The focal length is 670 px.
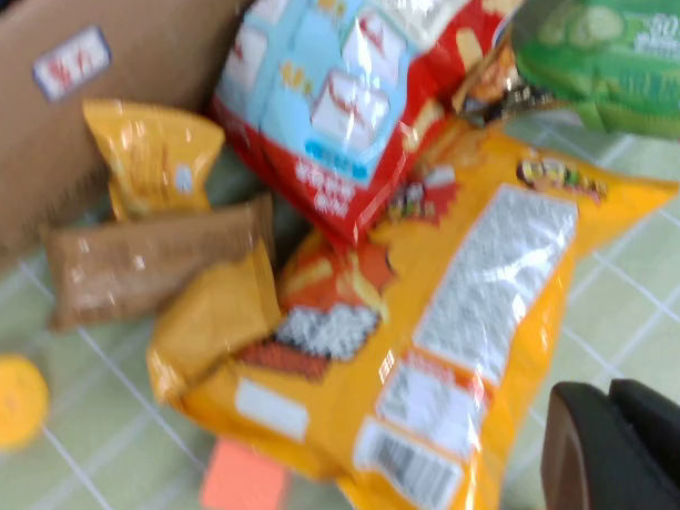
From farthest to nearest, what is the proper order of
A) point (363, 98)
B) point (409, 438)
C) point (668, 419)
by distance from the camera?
point (363, 98) > point (409, 438) > point (668, 419)

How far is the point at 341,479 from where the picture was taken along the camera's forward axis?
30.3 cm

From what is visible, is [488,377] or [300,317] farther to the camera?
[300,317]

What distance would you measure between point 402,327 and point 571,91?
0.18 meters

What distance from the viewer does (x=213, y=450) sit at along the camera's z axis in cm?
35.9

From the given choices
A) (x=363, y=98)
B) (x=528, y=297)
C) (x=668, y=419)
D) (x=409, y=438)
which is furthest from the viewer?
(x=363, y=98)

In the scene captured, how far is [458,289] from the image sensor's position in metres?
0.31

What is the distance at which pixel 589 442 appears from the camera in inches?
3.51

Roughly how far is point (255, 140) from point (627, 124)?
20.5cm

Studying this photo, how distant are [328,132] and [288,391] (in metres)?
0.13

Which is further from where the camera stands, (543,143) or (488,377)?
(543,143)

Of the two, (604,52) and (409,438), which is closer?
(409,438)

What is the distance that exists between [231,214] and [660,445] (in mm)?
312

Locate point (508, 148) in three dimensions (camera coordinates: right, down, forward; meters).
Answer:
(0.092, -0.058, 0.367)

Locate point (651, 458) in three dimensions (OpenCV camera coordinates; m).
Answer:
(0.039, 0.026, 0.085)

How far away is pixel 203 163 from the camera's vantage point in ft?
1.21

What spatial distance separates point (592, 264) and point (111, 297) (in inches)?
10.84

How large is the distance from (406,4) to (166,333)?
0.21 metres

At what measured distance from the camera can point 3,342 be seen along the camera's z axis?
1.281ft

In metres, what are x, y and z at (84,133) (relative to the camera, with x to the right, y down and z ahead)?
(-0.138, -0.066, 0.364)

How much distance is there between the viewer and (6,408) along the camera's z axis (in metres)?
0.35

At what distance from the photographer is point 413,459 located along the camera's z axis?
0.28m

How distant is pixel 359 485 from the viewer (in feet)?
0.98
